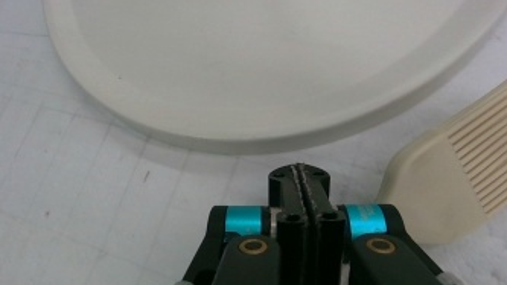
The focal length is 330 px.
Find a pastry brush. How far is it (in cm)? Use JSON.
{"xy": [471, 177], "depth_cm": 9.7}
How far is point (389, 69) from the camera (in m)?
0.10
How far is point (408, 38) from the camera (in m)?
0.10
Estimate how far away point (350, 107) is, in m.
0.10
